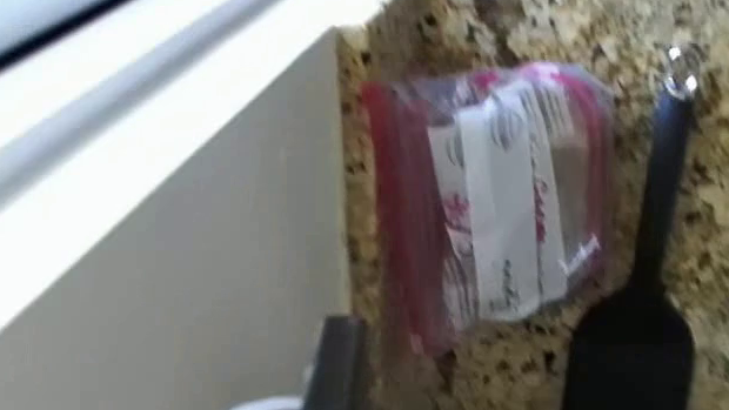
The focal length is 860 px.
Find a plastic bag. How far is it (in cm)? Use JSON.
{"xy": [492, 135], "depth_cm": 52.8}
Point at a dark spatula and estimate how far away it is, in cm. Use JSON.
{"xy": [628, 382], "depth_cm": 68.6}
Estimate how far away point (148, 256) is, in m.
0.33
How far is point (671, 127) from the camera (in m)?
0.56
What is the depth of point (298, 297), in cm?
50.2
